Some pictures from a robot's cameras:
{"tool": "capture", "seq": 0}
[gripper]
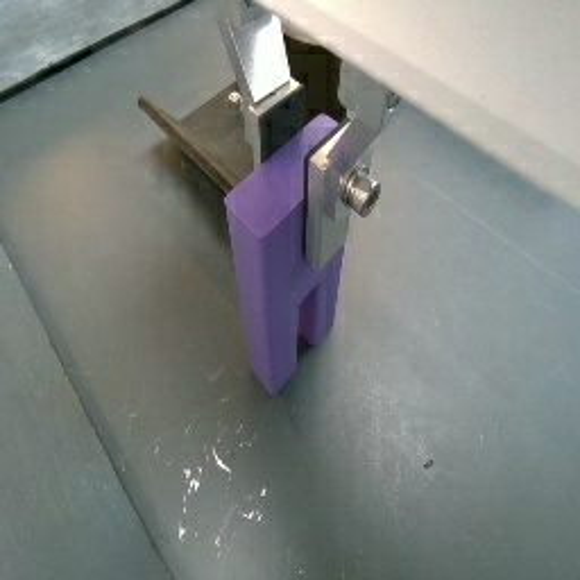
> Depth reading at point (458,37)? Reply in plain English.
Depth: 2.5 inches.
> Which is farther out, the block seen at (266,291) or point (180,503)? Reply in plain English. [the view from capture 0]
Point (180,503).
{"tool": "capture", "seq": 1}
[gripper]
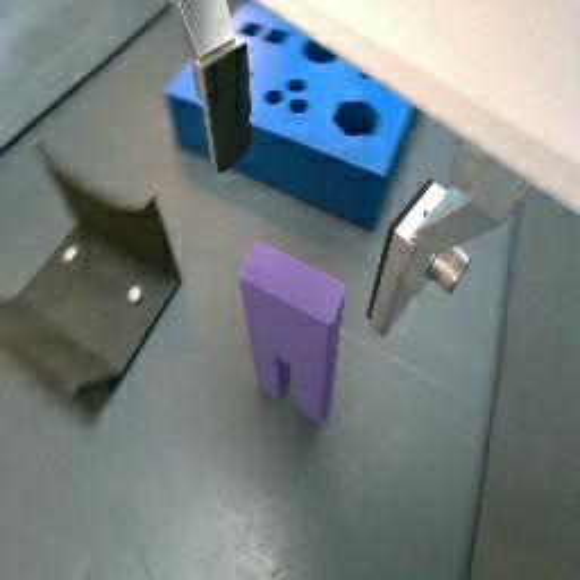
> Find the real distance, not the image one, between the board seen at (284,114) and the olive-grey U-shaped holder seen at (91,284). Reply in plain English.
About 8.1 inches, straight-line.
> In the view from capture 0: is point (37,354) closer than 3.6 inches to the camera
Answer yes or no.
no
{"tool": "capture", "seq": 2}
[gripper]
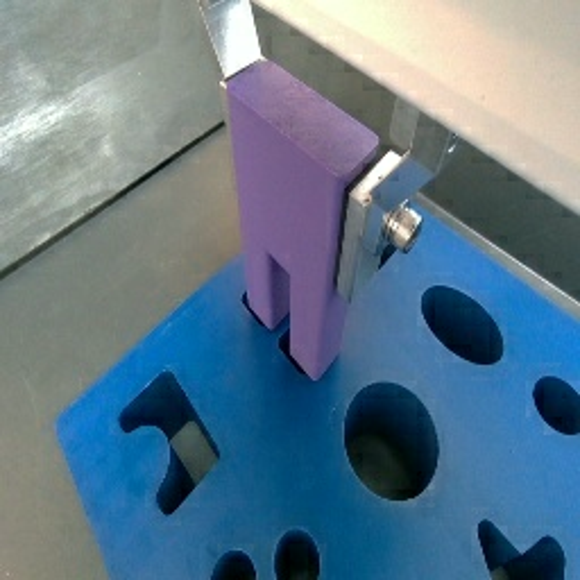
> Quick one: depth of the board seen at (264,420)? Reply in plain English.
It's roughly 6.8 inches from the lens.
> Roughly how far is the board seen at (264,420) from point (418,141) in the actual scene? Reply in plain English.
Approximately 4.7 inches.
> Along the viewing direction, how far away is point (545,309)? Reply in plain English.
It's 7.6 inches away.
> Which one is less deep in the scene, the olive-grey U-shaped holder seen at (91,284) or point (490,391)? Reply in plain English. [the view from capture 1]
Point (490,391), by the look of it.
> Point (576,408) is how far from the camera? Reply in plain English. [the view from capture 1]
Roughly 8.0 inches.
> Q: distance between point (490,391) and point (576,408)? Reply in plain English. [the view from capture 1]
It's about 2.2 inches.
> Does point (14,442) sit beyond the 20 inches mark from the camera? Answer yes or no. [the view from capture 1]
no
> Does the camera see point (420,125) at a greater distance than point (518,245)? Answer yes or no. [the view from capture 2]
no
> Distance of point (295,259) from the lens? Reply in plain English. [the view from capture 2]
Roughly 5.5 inches from the viewpoint.
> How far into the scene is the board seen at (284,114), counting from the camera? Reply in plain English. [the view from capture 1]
12.8 inches.
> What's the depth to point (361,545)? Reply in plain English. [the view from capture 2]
Estimated at 5.7 inches.
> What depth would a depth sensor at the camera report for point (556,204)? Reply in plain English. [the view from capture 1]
I'd estimate 11.6 inches.
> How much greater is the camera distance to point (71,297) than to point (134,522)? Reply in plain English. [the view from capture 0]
About 2.8 inches.
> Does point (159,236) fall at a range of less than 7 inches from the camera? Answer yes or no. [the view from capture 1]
no
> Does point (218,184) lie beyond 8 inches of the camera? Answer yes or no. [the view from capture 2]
yes
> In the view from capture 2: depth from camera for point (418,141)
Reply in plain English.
Roughly 3.7 inches from the viewpoint.
